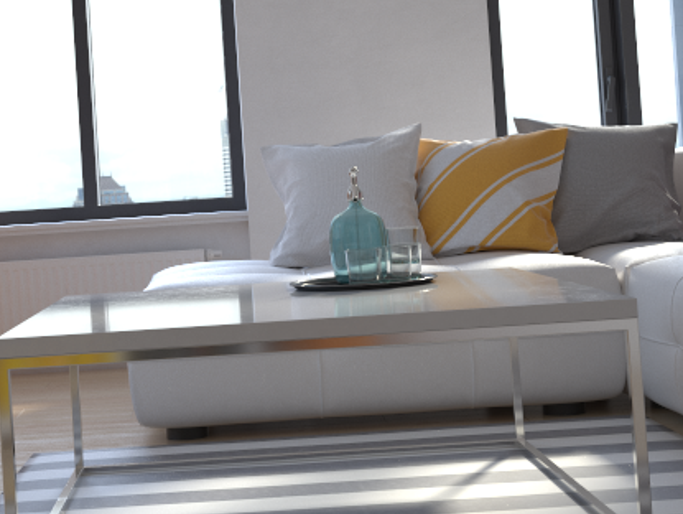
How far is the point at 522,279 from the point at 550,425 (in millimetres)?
845

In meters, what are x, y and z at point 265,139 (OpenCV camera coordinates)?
(-0.30, -0.47, 5.76)

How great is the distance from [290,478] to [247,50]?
2.73m

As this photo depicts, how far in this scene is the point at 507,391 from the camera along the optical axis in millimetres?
4015

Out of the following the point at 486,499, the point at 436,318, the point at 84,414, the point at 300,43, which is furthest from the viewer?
the point at 300,43

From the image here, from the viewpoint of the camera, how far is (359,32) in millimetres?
5775

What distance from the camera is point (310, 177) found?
4.67 m

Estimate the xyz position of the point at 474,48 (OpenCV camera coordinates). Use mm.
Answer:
(528, -828, 5813)

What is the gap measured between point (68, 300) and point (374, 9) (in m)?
2.77

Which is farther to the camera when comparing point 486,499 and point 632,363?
point 486,499

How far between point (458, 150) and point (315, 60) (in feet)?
4.01

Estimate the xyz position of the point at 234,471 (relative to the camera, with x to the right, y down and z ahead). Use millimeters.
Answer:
(-254, 505, 3477)

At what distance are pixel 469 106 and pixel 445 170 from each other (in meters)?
1.19

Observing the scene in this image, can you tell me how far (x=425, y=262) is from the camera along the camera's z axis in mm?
4501

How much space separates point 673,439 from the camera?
11.9 feet

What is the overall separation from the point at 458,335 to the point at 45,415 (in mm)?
2456

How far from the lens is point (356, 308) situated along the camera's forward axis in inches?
104

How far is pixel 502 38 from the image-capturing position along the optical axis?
6.29 metres

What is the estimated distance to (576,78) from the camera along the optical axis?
6.32m

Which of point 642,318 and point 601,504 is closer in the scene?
point 601,504

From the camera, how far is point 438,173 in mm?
4697

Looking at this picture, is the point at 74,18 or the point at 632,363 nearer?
the point at 632,363

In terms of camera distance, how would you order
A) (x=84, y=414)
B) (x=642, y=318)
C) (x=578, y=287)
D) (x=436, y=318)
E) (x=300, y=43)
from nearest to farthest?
(x=436, y=318), (x=578, y=287), (x=642, y=318), (x=84, y=414), (x=300, y=43)
